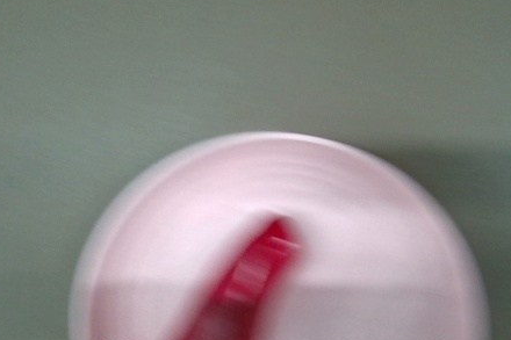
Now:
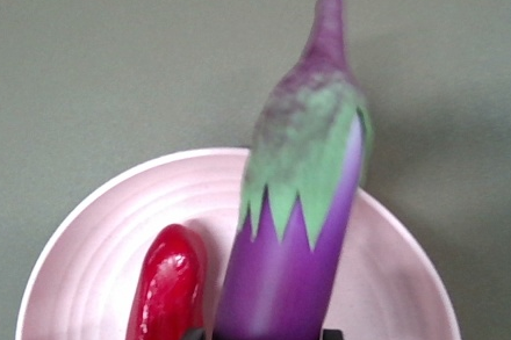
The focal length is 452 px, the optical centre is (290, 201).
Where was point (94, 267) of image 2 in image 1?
[166, 211]
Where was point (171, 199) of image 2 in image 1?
[252, 169]
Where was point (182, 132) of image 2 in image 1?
[272, 113]
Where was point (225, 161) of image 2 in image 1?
[313, 149]
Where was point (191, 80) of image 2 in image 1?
[291, 69]
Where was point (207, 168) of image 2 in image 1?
[293, 151]
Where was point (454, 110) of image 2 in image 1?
[506, 156]
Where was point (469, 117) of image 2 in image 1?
out of view
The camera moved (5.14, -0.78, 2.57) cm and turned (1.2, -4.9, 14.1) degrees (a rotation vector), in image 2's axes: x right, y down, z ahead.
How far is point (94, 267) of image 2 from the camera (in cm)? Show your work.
In image 1: (166, 211)
Lens distortion: small
With the camera's turn undone = (166, 211) rotated by (-1.2, 4.9, -14.1) degrees = (213, 245)
Shift in x = 213 − 94 = 119 px
Pixels from centre = 213 − 290 = -77 px
Depth = (focal length × move right − pixels from centre × move ahead) / shift = (452 × 5.14 − (-77) × 2.57) / 119 = (2323.28 − (-197.89)) / 119 = 2521.17 / 119 = 21.2 cm
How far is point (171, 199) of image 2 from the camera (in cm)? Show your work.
In image 1: (252, 169)
Lens distortion: small
With the camera's turn undone = (252, 169) rotated by (-1.2, 4.9, -14.1) degrees = (285, 184)
Shift in x = 285 − 171 = 114 px
Pixels from centre = 285 − 290 = -5 px
Depth = (focal length × move right − pixels from centre × move ahead) / shift = (452 × 5.14 − (-5) × 2.57) / 114 = (2323.28 − (-12.85)) / 114 = 2336.13 / 114 = 20.5 cm
